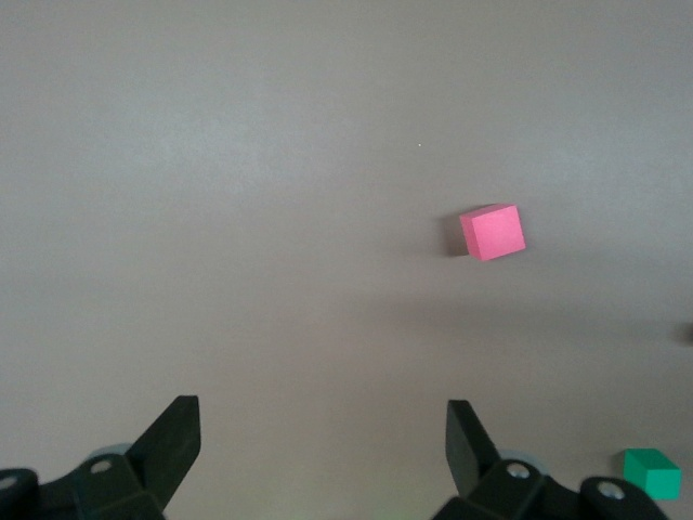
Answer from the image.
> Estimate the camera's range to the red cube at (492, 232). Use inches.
21.3 in
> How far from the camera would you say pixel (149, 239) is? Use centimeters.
60.8 cm
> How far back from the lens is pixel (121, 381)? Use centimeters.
64.7 cm
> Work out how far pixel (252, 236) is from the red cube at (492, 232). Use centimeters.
33.0 cm
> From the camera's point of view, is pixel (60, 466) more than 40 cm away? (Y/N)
Y
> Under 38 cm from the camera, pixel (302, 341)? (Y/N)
N
